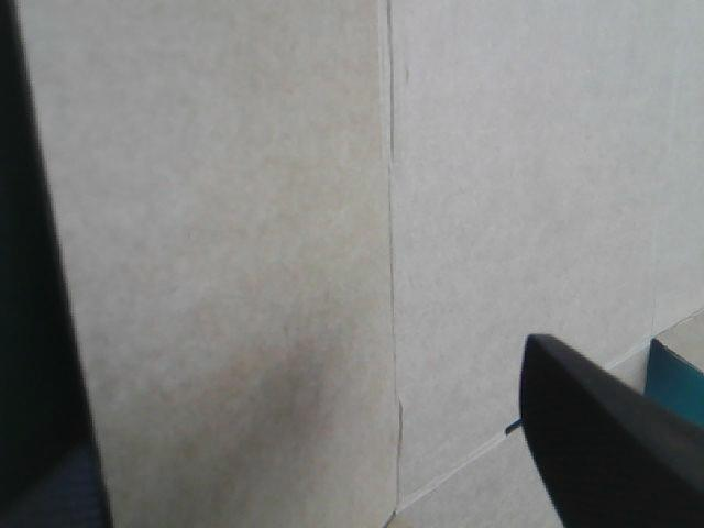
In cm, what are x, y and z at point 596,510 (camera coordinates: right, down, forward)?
(4.0, 4.4, 8.9)

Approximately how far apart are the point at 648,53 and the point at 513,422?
0.162 metres

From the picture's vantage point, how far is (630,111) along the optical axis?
0.227m

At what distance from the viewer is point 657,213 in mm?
265

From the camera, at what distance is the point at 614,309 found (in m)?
0.265

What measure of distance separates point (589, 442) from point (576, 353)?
0.064 ft

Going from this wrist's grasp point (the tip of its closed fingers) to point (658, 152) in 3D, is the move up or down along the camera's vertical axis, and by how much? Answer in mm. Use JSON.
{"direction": "up", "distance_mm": 70}

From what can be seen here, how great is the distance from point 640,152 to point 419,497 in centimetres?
17.2

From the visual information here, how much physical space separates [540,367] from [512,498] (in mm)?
171

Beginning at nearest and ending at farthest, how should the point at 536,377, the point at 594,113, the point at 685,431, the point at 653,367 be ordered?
the point at 685,431, the point at 536,377, the point at 594,113, the point at 653,367

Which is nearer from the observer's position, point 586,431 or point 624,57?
point 586,431

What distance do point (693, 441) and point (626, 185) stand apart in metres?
0.189

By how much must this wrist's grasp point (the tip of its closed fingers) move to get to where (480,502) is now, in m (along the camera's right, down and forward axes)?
(0.054, 0.080, 0.110)

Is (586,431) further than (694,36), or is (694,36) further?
(694,36)

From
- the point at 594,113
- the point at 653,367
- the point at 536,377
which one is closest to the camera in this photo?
the point at 536,377

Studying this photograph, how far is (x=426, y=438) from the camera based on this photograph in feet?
0.639

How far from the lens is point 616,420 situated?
8.2 centimetres

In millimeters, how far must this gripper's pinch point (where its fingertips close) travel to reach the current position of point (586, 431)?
48

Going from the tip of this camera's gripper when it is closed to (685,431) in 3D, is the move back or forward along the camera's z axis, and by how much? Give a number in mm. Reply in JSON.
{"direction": "back", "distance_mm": 41}

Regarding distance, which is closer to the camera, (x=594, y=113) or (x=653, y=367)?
(x=594, y=113)

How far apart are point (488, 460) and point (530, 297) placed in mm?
70

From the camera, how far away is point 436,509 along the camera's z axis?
0.689 feet

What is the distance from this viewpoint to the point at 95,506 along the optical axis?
0.081 meters

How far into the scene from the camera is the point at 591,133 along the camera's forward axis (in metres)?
0.214

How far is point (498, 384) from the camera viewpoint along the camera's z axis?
0.708 feet

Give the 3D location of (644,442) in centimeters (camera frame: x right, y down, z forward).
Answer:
(4.1, 2.8, 7.6)

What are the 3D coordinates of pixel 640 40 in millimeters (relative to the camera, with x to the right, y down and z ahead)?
(116, -78, 218)
